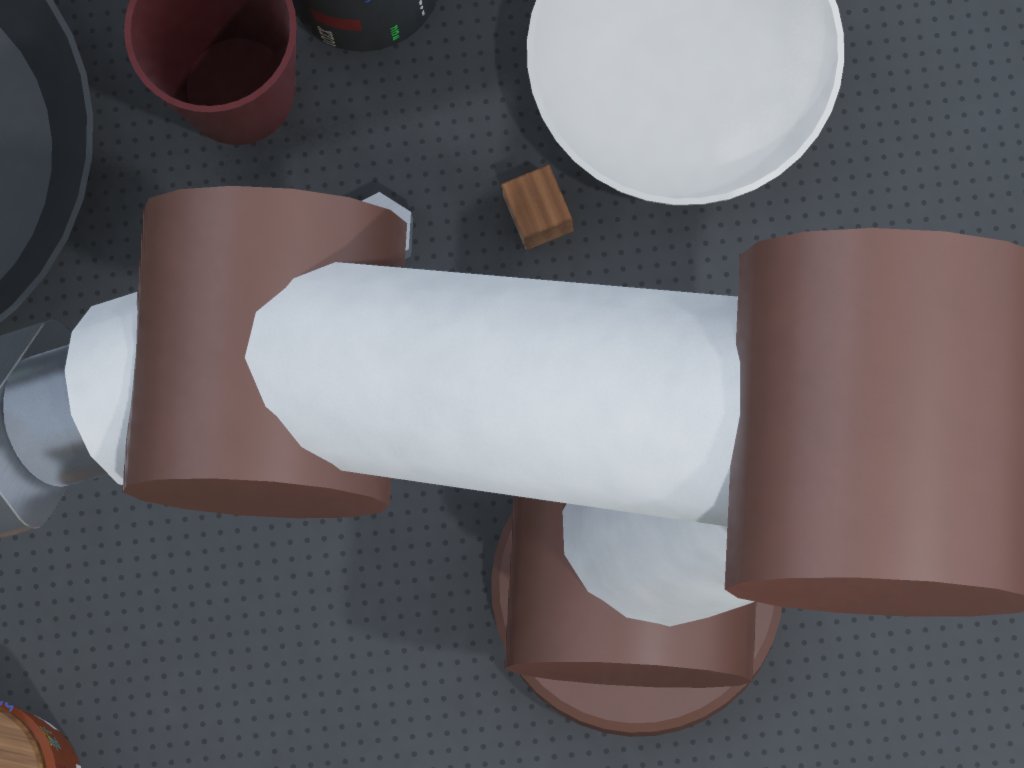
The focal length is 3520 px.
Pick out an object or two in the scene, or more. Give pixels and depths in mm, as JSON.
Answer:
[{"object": "block", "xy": [537, 207], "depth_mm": 1700}, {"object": "bowl", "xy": [685, 89], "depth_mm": 1732}]

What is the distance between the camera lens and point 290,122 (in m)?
1.742

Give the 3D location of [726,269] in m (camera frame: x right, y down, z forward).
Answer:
(0.105, -0.056, 1.720)

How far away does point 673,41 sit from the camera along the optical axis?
1.737 m

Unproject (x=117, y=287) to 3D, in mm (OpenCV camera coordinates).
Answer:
(-194, -47, 1731)

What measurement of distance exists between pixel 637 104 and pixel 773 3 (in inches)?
3.27

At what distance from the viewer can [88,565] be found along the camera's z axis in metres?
1.707

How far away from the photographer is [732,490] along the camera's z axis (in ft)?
3.849

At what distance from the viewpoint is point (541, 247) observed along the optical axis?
5.661 feet

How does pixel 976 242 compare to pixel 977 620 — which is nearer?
pixel 976 242

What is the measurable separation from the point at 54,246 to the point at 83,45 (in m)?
0.119

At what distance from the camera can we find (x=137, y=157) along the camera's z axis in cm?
174.2

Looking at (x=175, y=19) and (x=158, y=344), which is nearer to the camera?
(x=158, y=344)

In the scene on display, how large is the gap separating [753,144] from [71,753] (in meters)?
0.441

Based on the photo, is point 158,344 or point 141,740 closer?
point 158,344

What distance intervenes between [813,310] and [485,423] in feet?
0.529

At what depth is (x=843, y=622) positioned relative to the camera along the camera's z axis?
168.8cm

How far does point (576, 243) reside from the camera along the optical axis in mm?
1725
